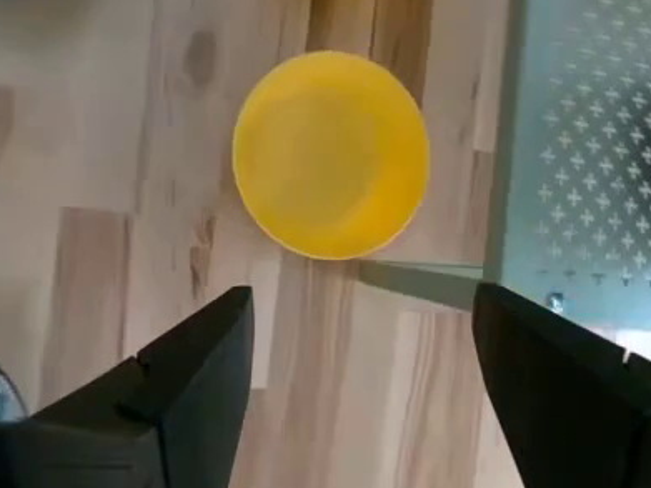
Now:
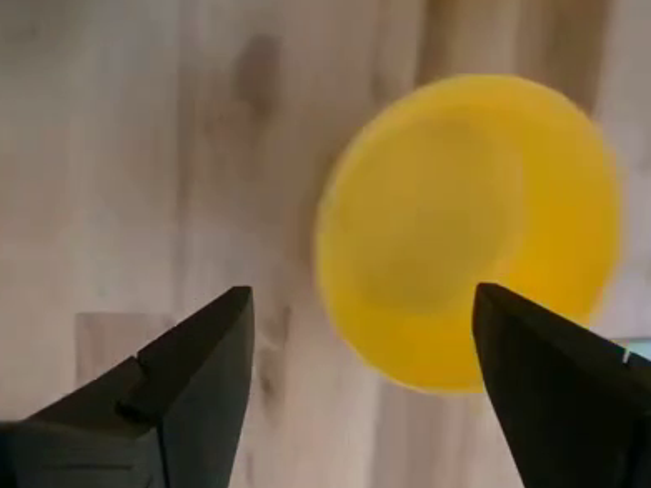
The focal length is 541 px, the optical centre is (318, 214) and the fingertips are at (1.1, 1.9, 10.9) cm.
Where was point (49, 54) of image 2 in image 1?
[64, 30]
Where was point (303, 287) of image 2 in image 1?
[224, 204]
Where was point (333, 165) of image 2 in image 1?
[241, 108]
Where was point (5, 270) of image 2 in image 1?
[16, 170]
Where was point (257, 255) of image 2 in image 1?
[192, 180]
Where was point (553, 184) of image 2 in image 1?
[390, 137]
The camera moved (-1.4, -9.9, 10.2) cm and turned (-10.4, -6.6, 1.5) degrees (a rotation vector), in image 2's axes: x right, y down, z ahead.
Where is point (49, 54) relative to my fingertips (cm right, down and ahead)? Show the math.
Match in image 1: (64, 30)
Lens distortion: small
With the camera's turn undone = (64, 30) rotated by (10.4, 6.6, -1.5) degrees = (114, -69)
Disparity in y = -69 - 54 = -123 px
Pixels from centre = -69 - 214 = -283 px
Depth = (focal length * move down - pixels from centre * move ahead) / disparity = (541 * (-9.9) - (-283) * 10.2) / (-123) = (-5355.9 - (-2886.6)) / (-123) = -2469.3 / (-123) = 20.1 cm
Right of the camera = (x - centre x) * depth / focal length = (49 - 318) * 20.1 / 541 = -10.0 cm
Down from the camera = (y - centre y) * depth / focal length = (54 - 214) * 20.1 / 541 = -5.9 cm
From the fingertips = (right, down, depth) - fingertips = (-10.0, -5.9, 20.1) - (1.1, 1.9, 10.9) = (-11.1, -7.8, 9.2) cm
Would closing now pinch that exact spot? no
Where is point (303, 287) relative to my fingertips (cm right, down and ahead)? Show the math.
Match in image 1: (224, 204)
Lens distortion: small
With the camera's turn undone = (224, 204) rotated by (10.4, 6.6, -1.5) degrees = (285, 107)
Disparity in y = 107 - 287 = -180 px
Pixels from centre = 107 - 214 = -107 px
Depth = (focal length * move down - pixels from centre * move ahead) / disparity = (541 * (-9.9) - (-107) * 10.2) / (-180) = (-5355.9 - (-1091.4)) / (-180) = -4264.5 / (-180) = 23.7 cm
Right of the camera = (x - centre x) * depth / focal length = (303 - 318) * 23.7 / 541 = -0.7 cm
Down from the camera = (y - centre y) * depth / focal length = (287 - 214) * 23.7 / 541 = 3.2 cm
From the fingertips = (right, down, depth) - fingertips = (-0.7, 3.2, 23.7) - (1.1, 1.9, 10.9) = (-1.8, 1.3, 12.8) cm
Would closing now pinch that exact spot? no
